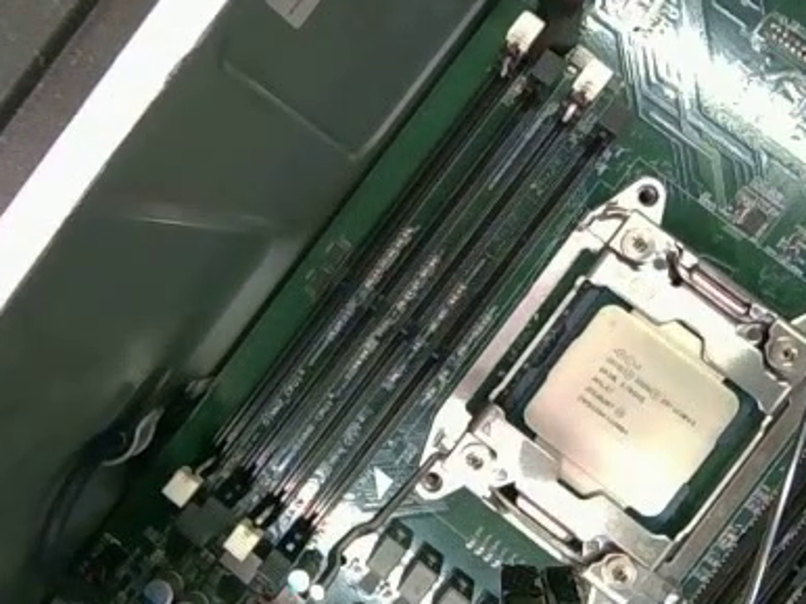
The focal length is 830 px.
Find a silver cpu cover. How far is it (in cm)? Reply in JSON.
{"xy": [629, 412], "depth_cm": 20.7}
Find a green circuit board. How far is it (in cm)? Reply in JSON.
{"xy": [763, 90], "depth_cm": 21.7}
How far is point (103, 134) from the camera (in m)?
0.075
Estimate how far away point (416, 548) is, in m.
0.217
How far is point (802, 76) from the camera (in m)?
0.217
